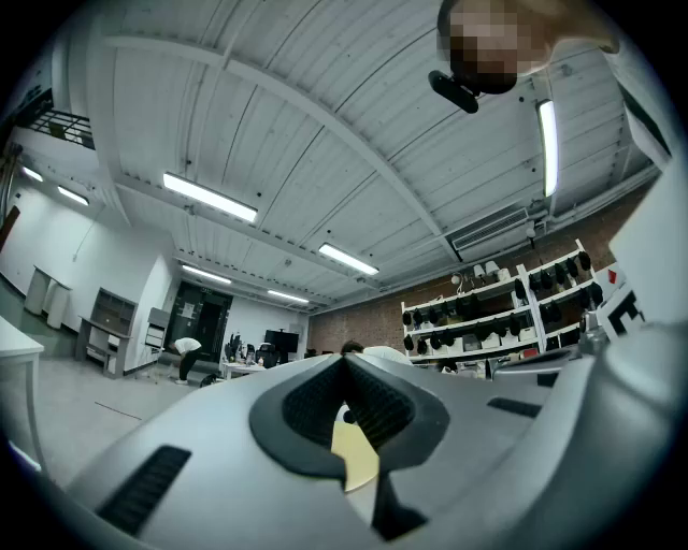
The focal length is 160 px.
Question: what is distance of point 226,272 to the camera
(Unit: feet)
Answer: 12.1 feet

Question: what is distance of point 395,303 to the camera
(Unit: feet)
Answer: 12.6 feet

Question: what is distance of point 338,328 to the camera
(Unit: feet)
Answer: 16.6 feet

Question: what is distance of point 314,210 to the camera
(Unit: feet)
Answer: 7.2 feet

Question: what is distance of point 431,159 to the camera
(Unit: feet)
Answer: 4.7 feet

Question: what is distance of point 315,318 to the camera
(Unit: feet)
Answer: 20.1 feet

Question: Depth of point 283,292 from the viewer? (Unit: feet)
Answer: 15.0 feet

